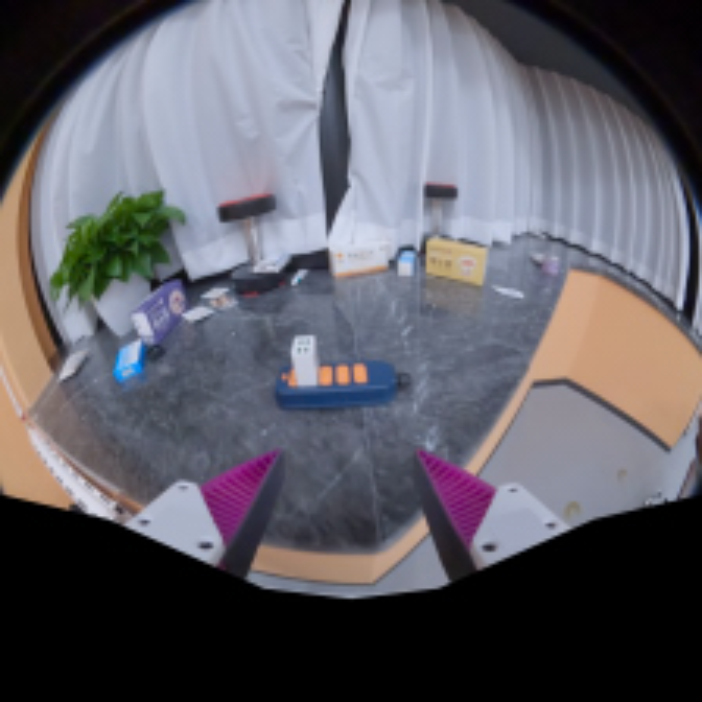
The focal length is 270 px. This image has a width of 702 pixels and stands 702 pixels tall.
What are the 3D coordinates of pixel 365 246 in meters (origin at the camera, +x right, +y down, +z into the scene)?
(0.040, -0.305, 0.765)

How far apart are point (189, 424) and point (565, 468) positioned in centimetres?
161.1

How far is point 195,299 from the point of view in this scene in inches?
28.88

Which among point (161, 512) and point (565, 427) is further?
point (565, 427)

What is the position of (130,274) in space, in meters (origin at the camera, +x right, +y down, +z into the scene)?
(-0.556, -0.190, 0.495)

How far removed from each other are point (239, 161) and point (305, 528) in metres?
0.826

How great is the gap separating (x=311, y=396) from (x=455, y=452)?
0.202 meters

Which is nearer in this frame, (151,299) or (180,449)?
(180,449)

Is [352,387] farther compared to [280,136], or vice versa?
[280,136]

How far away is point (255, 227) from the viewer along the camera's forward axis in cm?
69.8

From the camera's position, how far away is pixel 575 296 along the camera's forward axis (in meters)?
1.139

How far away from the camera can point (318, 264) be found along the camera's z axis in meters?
0.826

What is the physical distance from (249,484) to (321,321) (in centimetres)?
48.1

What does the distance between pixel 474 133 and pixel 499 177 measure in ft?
0.771

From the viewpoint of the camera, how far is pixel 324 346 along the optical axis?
1.648ft

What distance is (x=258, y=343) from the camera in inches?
20.59

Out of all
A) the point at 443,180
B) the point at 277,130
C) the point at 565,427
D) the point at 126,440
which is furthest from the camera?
the point at 565,427

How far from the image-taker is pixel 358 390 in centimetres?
36.1

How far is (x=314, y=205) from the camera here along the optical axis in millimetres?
706

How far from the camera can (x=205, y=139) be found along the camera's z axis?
0.485 m

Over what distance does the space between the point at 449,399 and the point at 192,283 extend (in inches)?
36.38

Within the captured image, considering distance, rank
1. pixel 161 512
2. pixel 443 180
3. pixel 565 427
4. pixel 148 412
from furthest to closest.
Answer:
pixel 565 427 > pixel 443 180 > pixel 148 412 > pixel 161 512

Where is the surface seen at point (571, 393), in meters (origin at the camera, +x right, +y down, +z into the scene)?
(1.537, 0.302, 1.420)
